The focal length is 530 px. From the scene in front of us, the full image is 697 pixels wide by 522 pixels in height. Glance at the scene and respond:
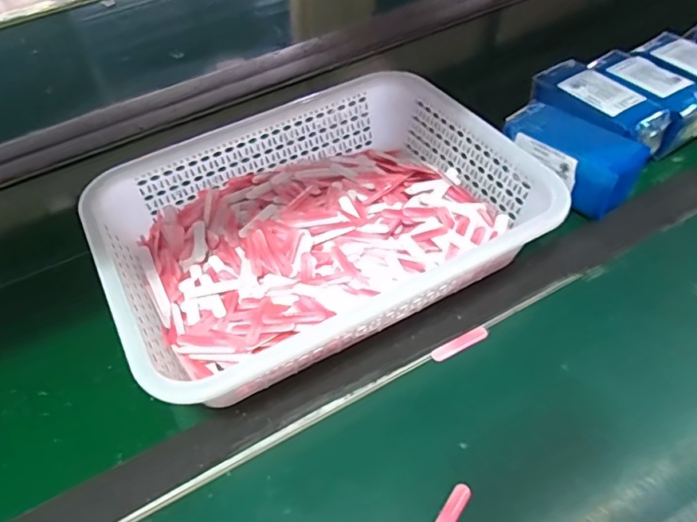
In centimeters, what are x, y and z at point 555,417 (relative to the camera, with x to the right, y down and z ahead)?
(15.0, 11.4, 39.6)

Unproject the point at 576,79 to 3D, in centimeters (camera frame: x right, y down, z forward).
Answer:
(23.7, -19.0, 57.3)

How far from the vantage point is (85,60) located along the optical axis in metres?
0.782

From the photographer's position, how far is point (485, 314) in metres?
0.450

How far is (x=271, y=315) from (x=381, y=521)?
0.568 ft

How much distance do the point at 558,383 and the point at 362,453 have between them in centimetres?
15.9

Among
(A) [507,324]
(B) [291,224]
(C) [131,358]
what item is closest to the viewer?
(C) [131,358]

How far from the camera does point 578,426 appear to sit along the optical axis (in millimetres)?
391

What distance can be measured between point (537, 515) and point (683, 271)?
0.259 m

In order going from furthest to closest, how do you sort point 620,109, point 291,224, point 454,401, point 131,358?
point 620,109, point 291,224, point 454,401, point 131,358

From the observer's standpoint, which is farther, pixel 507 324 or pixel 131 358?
pixel 507 324

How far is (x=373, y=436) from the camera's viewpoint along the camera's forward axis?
383 mm

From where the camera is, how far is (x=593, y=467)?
0.373 m

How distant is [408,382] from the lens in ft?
1.353

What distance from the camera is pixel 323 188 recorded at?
20.59 inches

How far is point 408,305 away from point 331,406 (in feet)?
0.325

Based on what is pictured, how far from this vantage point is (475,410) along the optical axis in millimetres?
398

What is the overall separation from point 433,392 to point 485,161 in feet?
0.727

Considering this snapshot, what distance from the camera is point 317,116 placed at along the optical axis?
550 millimetres

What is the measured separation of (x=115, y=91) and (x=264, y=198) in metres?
0.380

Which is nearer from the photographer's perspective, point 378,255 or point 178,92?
point 378,255

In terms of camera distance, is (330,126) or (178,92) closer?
(330,126)

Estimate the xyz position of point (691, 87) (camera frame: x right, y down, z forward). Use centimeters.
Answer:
(34.7, -17.6, 56.4)
